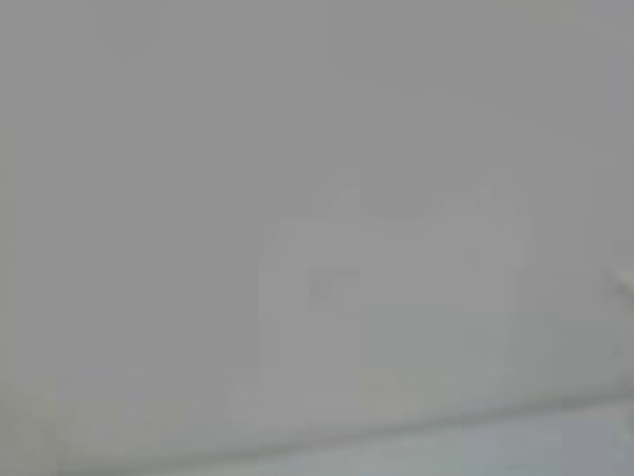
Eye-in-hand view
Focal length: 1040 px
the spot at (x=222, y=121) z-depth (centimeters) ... 68.2
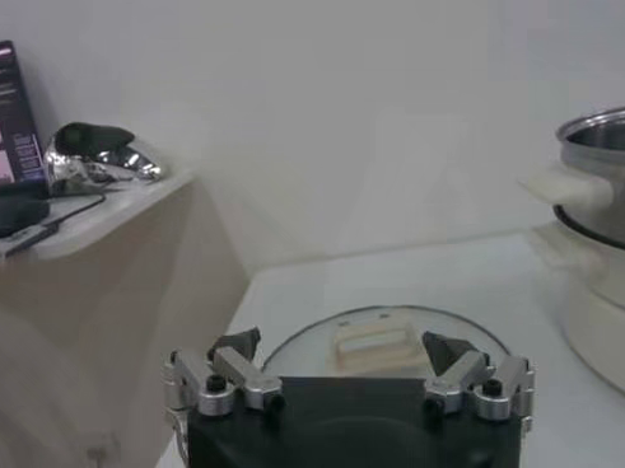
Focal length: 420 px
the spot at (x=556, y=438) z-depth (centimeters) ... 33.7
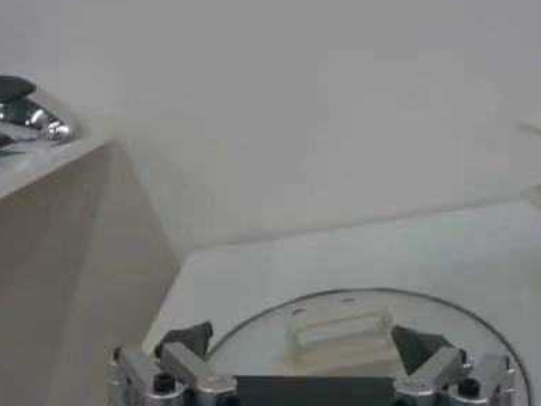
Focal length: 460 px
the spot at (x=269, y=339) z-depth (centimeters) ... 45.3
